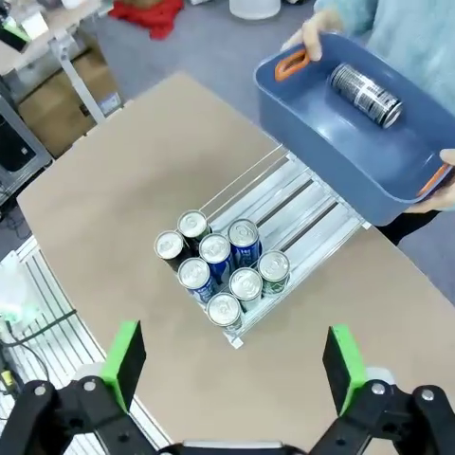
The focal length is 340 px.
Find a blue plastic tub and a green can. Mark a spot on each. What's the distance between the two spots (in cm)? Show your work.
Blue plastic tub: at (382, 170), depth ≈ 46.9 cm
Green can: at (274, 264), depth ≈ 53.2 cm
Offset across the image ≈ 21.4 cm
Depth offset = 53.2 - 46.9 = 6.3 cm
Distance = sqrt(offset across the image^2 + depth offset^2) = sqrt(21.4^2 + 6.3^2) = 22.3 cm
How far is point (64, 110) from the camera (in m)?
1.73
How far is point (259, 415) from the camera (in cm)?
57.4
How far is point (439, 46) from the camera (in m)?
0.40
